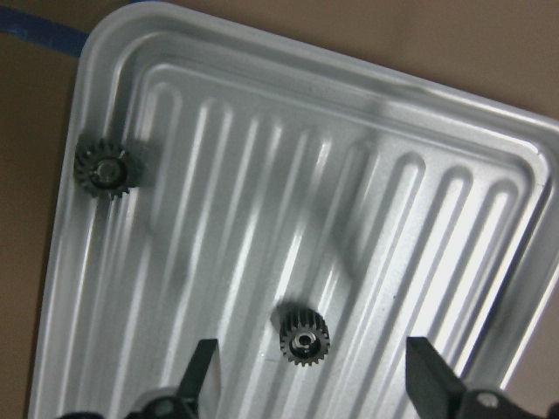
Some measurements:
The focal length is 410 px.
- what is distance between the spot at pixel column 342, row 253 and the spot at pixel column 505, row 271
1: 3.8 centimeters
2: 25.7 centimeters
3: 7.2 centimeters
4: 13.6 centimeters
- 3
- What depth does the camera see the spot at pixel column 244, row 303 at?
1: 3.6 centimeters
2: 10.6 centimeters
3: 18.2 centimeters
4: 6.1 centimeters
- 3
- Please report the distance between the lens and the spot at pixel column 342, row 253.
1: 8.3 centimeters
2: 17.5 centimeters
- 2
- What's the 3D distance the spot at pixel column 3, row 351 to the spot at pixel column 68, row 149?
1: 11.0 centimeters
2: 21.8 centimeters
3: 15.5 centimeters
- 1
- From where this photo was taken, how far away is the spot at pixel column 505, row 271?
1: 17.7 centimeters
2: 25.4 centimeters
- 1
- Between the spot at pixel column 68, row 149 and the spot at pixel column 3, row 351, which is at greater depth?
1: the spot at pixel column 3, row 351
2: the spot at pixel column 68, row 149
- 1
